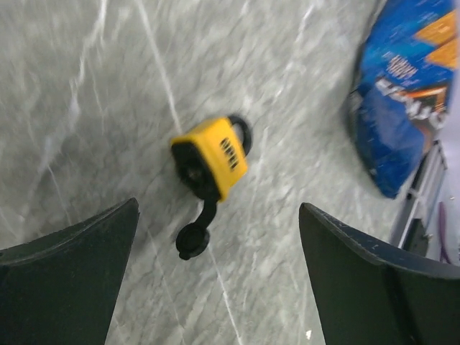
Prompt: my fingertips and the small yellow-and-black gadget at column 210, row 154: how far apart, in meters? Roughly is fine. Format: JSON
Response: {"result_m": 0.04}

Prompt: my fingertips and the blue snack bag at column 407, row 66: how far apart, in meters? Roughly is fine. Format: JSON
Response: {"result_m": 0.35}

